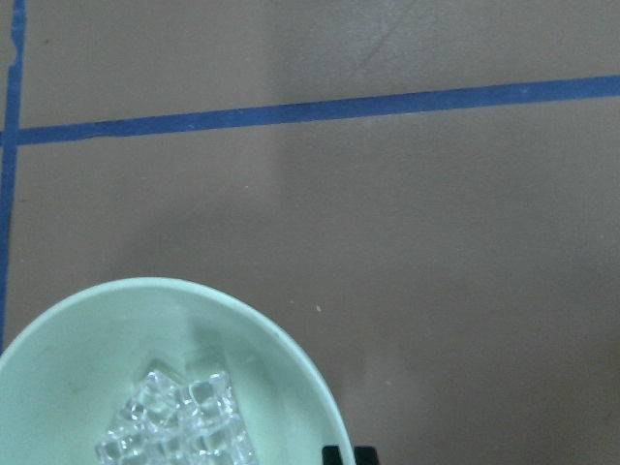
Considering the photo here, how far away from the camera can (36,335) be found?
0.177m

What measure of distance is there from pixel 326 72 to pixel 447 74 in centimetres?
6.1

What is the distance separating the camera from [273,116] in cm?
23.7

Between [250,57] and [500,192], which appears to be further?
[250,57]

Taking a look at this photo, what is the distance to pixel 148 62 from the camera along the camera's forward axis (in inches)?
9.95

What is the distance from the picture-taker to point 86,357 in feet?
0.622

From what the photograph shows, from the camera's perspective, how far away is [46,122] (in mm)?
260

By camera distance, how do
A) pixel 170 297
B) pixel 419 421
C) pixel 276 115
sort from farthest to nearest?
pixel 276 115 > pixel 419 421 > pixel 170 297

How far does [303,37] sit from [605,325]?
0.668ft

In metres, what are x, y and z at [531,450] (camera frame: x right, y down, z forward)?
(0.099, 0.099, 0.200)

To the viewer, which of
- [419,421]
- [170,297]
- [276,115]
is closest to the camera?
[170,297]

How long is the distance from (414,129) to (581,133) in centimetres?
7.8

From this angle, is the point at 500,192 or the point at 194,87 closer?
the point at 500,192

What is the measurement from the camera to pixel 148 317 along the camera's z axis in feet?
0.622

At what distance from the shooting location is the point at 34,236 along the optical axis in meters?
0.253

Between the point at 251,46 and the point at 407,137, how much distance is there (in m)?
0.099

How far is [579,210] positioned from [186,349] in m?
0.190

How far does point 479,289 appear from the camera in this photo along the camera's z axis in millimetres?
211

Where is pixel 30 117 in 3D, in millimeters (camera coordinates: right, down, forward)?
(-165, -67, 262)

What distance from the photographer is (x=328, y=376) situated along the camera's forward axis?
218 mm

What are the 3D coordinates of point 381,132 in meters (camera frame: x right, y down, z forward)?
(0.035, -0.050, 0.227)

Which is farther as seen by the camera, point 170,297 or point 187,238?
point 187,238

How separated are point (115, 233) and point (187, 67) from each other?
10.0 centimetres
